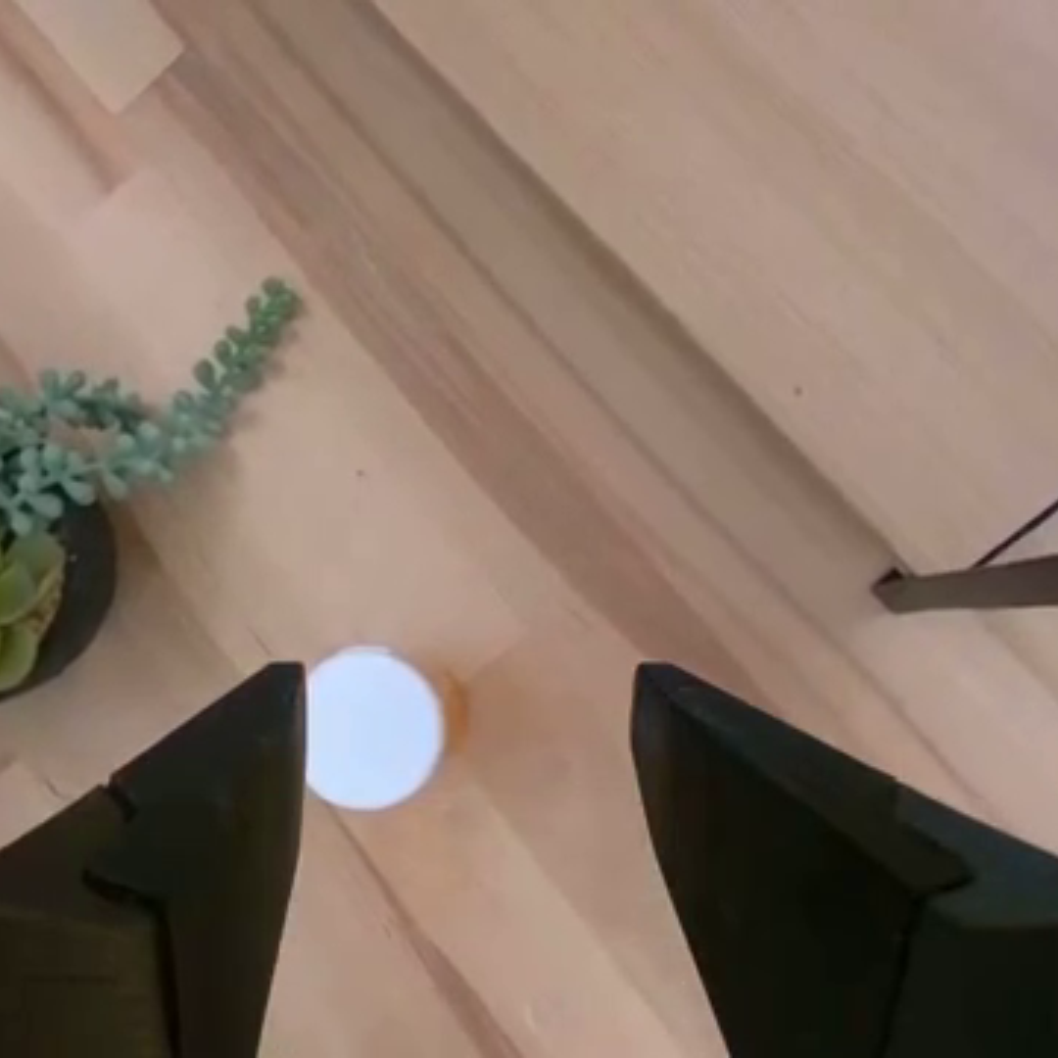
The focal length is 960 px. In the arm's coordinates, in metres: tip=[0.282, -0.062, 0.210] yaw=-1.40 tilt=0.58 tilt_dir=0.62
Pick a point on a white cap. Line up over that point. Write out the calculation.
White cap: pixel (374, 730)
Going straight down, the gripper lands at: (608, 693)
Error right in the image: about -0.061 m
Error up in the image: about -0.010 m
Image right, in the arm's axes = (cos(yaw), sin(yaw)) = (cos(-1.40), sin(-1.40)) = (0.170, -0.985)
Image up, in the arm's axes = (-sin(yaw), cos(yaw)) = (0.985, 0.170)
Move = error right * image right + error up * image up = -0.061 * (0.170, -0.985) + (-0.010) * (0.985, 0.170) = (-0.020, 0.058) m
Target = tip + move = (0.282, -0.062) + (-0.020, 0.058) = (0.262, -0.004) m
Length of the move = sqrt((-0.020)^2 + 0.058^2) = 0.061 m
Lined up already (within 0.02 m)? 0.061 >= 0.02, so no
